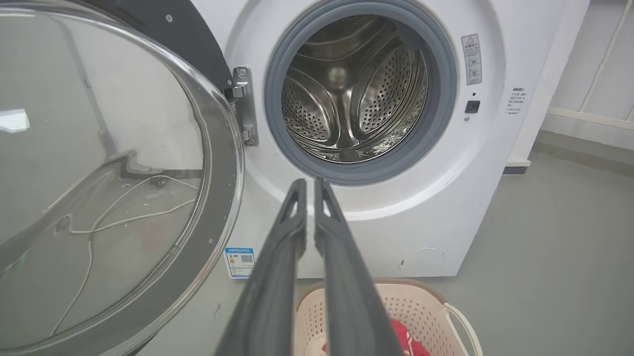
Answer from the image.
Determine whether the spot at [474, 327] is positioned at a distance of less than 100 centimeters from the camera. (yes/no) Yes
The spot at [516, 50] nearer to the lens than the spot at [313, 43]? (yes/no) Yes
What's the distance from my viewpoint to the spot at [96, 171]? 22.4 centimeters
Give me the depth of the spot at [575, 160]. 129.3 centimeters
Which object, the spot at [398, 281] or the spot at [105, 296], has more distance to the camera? The spot at [398, 281]
